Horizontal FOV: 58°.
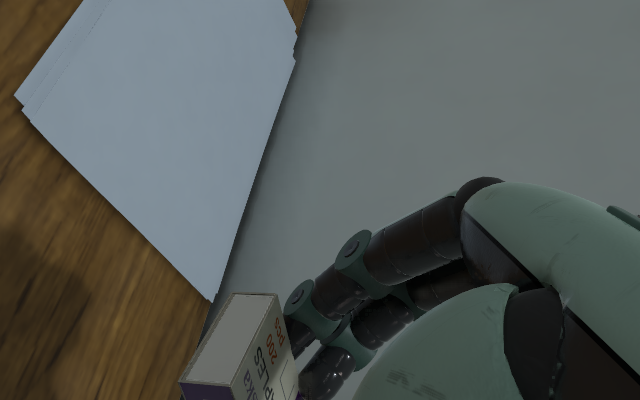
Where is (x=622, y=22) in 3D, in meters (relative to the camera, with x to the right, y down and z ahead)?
(0.186, -0.109, 0.353)

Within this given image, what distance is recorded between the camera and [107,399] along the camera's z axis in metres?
0.254

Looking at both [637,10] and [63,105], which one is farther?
[637,10]

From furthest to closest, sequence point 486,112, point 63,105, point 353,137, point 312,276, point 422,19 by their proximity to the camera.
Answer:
1. point 422,19
2. point 353,137
3. point 486,112
4. point 312,276
5. point 63,105

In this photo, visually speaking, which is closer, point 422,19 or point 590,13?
point 590,13

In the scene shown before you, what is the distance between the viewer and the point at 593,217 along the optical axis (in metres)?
0.086

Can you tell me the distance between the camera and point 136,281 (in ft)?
0.902

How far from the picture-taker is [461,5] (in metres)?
0.420

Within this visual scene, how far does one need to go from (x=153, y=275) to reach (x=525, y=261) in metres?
0.234

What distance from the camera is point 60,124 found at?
0.236m

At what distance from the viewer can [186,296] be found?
31.0 cm

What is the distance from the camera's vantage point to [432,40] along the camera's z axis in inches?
16.05

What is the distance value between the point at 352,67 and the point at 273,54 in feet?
0.192

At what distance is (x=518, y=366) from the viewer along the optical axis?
0.073m

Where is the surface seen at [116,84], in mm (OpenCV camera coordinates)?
(-95, -54, 267)

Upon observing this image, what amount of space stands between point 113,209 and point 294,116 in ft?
0.585

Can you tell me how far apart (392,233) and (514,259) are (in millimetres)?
50

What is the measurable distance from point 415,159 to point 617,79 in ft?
0.401

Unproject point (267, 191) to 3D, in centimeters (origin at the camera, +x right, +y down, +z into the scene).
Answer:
(-3.4, -0.6, 37.5)

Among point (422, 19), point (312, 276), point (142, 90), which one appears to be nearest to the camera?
point (142, 90)

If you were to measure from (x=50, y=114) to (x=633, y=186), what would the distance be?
271 millimetres

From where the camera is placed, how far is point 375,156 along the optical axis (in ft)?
1.179

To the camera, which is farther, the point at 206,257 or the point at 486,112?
the point at 486,112
